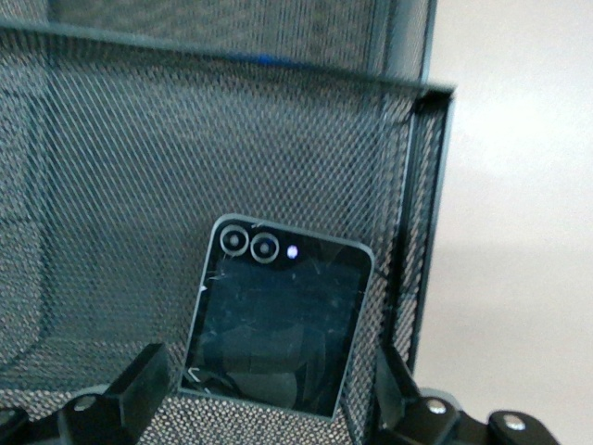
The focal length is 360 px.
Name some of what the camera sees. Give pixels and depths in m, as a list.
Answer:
- black phone [276,325]: 0.157 m

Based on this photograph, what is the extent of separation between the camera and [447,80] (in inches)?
11.40

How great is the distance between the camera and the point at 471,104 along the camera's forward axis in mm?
294

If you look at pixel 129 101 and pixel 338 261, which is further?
pixel 129 101

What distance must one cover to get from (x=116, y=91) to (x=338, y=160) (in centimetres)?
17.9

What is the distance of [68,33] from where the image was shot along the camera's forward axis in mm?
122

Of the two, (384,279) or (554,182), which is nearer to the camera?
(384,279)

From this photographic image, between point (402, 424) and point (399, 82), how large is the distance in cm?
11.6

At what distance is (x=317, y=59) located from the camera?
27.8 cm

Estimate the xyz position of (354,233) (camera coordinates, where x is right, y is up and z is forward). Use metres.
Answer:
(0.046, -0.008, 0.296)

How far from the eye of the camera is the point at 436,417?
0.100 metres

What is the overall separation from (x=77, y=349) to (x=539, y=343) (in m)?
0.401

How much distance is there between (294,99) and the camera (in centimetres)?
28.1

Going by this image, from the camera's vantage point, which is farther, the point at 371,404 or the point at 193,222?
the point at 193,222

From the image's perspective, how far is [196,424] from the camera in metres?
0.212

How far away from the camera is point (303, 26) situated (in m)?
0.274

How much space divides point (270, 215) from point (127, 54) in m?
0.172

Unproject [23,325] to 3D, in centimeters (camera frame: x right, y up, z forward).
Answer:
(-20.5, -7.6, 26.4)
